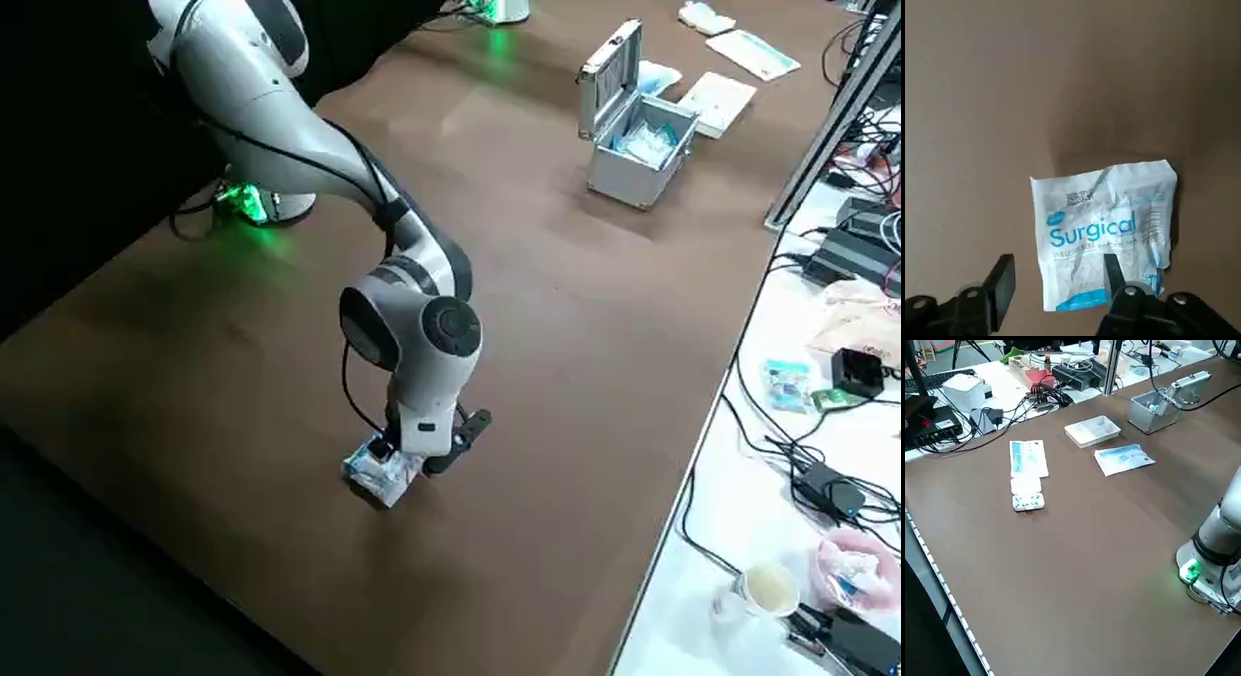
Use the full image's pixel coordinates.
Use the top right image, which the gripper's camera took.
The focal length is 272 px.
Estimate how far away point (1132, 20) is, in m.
0.149
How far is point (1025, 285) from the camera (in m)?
0.198
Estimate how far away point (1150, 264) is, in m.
0.177
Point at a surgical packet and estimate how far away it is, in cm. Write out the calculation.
Position in the image: (1103, 231)
Endpoints: (1035, 244), (1170, 229)
Apparent size = √((1170 − 1035)² + (244 − 229)²) = 136 px
Real size ≈ 8.7 cm
Distance from the camera = focal length × real size / apparent size = 272 × 8.7 / 136 = 17.4 cm
